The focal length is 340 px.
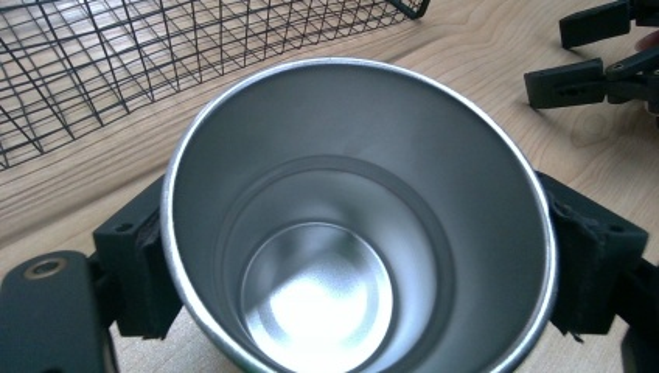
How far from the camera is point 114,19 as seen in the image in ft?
0.68

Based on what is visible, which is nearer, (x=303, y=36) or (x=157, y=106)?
(x=157, y=106)

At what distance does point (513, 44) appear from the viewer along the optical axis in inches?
10.29

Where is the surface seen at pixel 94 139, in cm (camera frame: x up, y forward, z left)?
(2.3, 16.1, 11.3)

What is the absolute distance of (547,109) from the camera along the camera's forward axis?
0.22 metres

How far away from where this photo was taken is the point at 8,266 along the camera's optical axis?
0.417 ft

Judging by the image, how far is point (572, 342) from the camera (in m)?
0.14

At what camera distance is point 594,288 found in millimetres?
66

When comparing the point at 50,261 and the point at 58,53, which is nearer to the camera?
the point at 50,261

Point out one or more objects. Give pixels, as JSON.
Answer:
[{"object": "empty cup", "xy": [353, 195]}, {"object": "basket mesh", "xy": [78, 62]}]

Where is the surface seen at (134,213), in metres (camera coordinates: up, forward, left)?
(-0.006, 0.072, 0.042)

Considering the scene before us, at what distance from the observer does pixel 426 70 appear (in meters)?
0.23

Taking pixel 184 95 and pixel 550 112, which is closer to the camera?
pixel 184 95

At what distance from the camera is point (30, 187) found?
0.14 meters

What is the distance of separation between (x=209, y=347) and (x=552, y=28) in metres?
0.34

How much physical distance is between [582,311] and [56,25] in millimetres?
278

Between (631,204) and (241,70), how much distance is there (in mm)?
237
